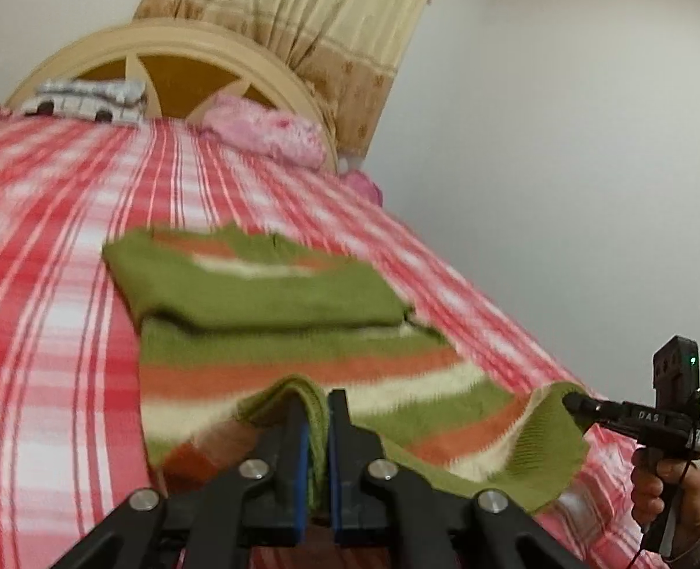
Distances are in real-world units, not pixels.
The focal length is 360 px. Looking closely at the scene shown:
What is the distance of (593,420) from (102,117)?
1.626 m

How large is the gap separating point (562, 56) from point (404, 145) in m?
1.184

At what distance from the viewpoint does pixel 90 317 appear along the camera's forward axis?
265mm

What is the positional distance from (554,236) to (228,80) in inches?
68.11

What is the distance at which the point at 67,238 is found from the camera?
342mm

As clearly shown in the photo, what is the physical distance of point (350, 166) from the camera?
6.873 feet

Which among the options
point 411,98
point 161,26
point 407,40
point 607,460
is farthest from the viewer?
point 411,98

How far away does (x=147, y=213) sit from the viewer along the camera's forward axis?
1.598 ft

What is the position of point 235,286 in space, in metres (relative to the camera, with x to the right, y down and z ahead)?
(-0.129, 0.001, 0.388)

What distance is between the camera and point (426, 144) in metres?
2.204

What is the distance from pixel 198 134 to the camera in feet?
4.289

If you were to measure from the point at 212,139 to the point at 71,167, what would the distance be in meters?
0.798

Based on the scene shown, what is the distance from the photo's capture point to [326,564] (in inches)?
6.53

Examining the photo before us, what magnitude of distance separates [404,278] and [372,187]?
4.375 ft

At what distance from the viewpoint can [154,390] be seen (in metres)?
0.226

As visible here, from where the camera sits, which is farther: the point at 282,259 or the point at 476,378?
the point at 282,259

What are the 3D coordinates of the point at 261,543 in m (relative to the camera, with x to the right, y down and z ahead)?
(-0.018, 0.055, 0.059)

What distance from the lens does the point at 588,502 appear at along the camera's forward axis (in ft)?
0.975

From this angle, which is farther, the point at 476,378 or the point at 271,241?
the point at 271,241

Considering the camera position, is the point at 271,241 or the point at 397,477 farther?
the point at 271,241

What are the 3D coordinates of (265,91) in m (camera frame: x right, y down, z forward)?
(-0.407, -0.993, 1.587)

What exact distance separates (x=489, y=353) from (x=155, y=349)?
1.608 ft

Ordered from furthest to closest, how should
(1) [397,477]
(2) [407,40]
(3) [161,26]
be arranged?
(2) [407,40]
(3) [161,26]
(1) [397,477]
